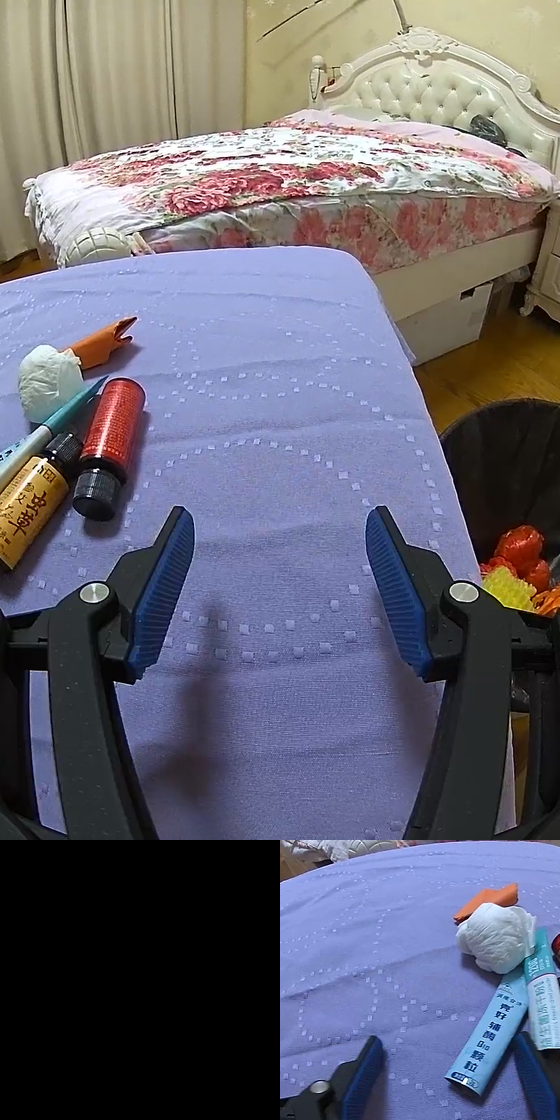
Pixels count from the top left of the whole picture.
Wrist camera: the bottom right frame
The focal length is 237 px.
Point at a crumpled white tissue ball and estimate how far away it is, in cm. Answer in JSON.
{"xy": [495, 939], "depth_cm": 13.2}
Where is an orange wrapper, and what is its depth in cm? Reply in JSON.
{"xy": [489, 897], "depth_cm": 17.6}
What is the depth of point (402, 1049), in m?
0.12
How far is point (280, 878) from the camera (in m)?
1.42
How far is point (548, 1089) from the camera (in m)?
0.07
